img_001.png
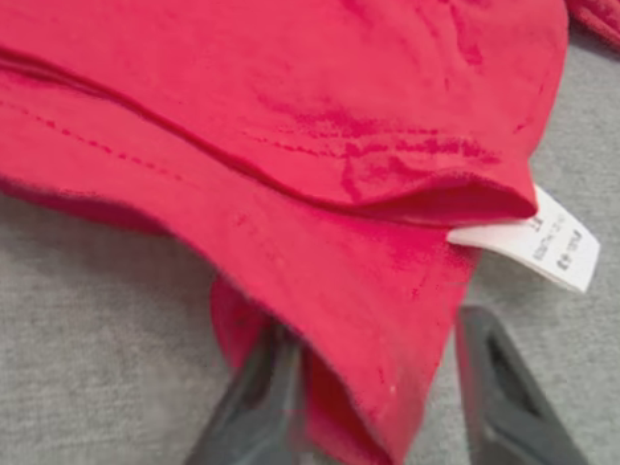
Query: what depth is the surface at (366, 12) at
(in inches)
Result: Roughly 6.3 inches
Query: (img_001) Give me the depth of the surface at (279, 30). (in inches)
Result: Roughly 5.9 inches
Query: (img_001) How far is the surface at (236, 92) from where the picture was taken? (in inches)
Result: Roughly 5.3 inches
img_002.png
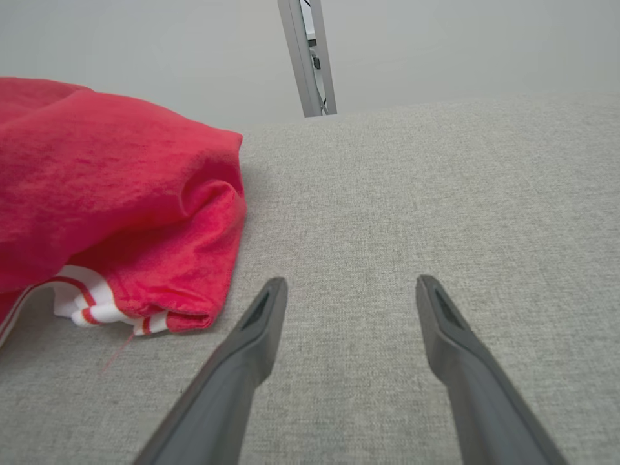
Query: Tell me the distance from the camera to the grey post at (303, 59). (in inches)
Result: Roughly 21.6 inches
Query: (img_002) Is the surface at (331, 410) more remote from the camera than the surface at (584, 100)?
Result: No
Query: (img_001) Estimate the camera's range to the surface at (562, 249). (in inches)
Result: Roughly 5.1 inches
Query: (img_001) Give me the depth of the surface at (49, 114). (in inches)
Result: Roughly 4.5 inches
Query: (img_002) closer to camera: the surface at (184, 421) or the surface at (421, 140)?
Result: The surface at (184, 421)
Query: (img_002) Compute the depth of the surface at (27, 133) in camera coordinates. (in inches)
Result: Roughly 5.2 inches
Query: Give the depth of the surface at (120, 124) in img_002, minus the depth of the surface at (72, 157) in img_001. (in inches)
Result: 1.8 inches
